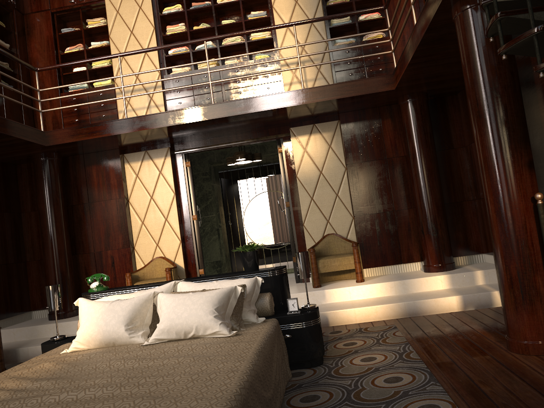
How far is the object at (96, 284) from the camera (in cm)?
363.6
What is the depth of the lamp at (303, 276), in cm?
326.2
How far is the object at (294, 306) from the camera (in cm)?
314.0
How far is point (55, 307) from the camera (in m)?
3.348
